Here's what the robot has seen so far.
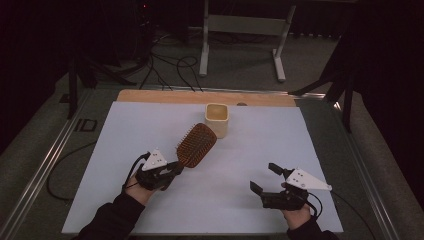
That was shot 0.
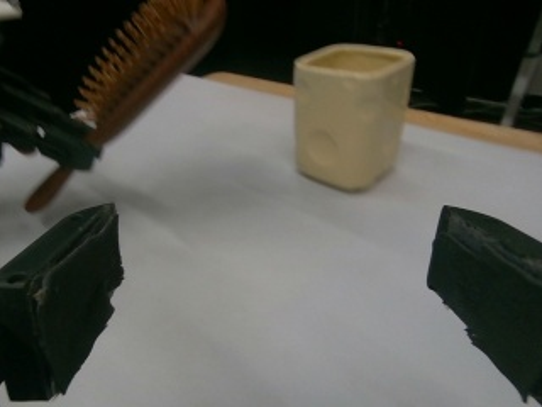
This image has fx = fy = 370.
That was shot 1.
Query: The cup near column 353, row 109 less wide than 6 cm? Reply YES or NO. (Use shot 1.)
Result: NO
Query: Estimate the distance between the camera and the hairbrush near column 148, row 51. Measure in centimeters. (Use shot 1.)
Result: 24.7 cm
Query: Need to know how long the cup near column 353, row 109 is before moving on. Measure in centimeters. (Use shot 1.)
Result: 13.8 cm
